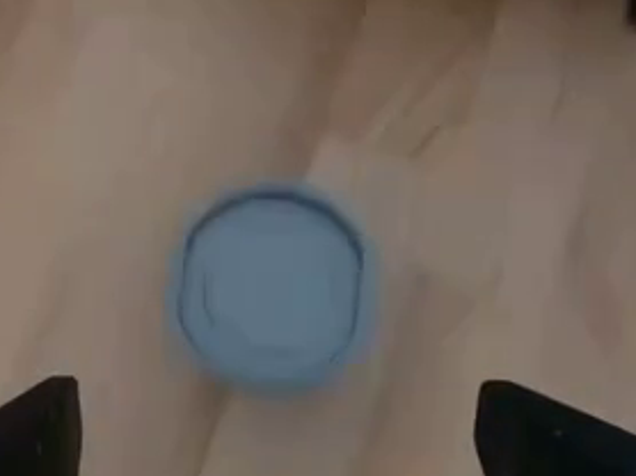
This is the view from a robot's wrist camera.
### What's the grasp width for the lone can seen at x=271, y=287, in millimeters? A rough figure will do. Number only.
61

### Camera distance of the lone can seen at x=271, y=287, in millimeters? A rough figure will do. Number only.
231

